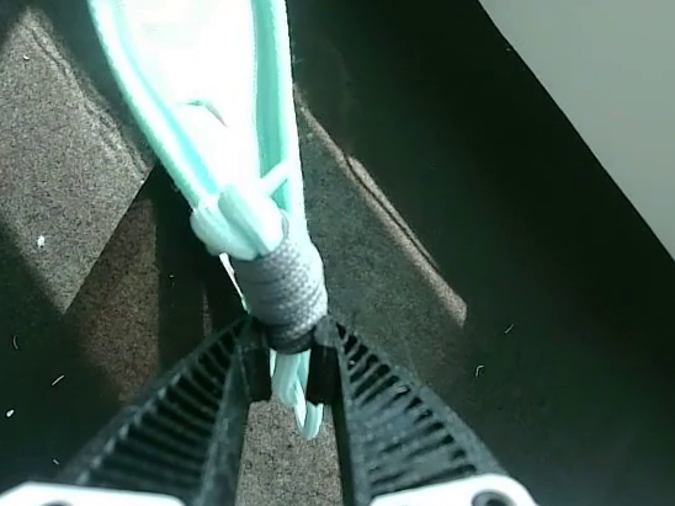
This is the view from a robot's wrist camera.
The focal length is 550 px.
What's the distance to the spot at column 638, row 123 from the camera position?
Roughly 37.7 cm from the viewpoint.
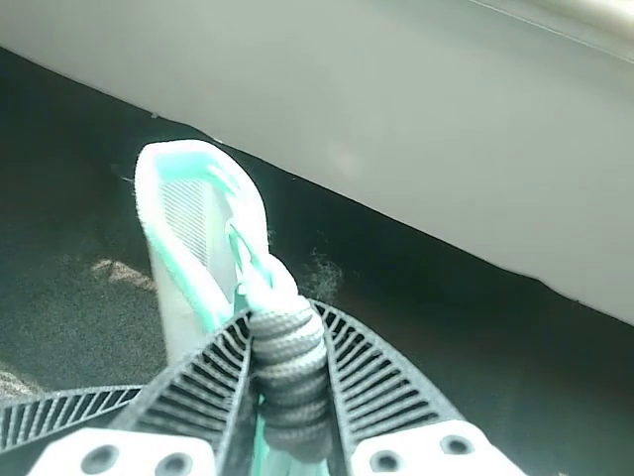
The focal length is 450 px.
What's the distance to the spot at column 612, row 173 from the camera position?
Roughly 33.6 cm from the viewpoint.
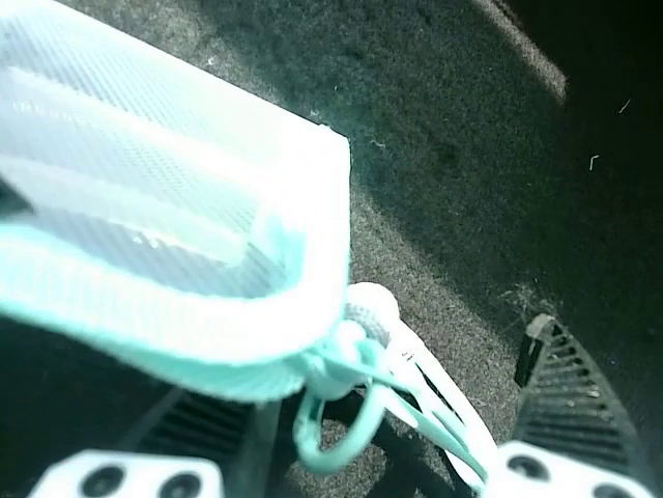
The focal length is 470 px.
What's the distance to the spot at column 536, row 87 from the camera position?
Roughly 19.7 cm from the viewpoint.
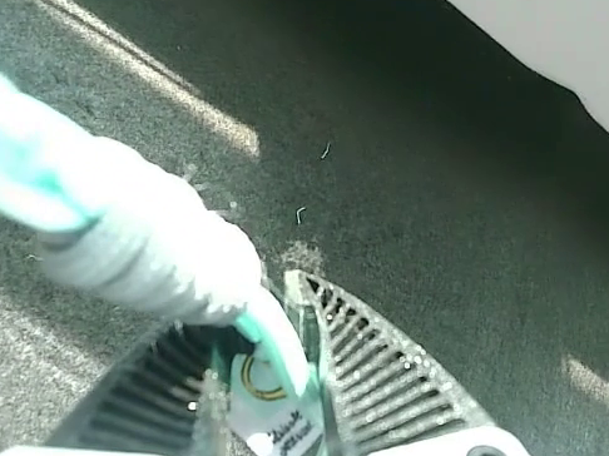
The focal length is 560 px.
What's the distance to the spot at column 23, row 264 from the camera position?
Roughly 15.7 cm from the viewpoint.
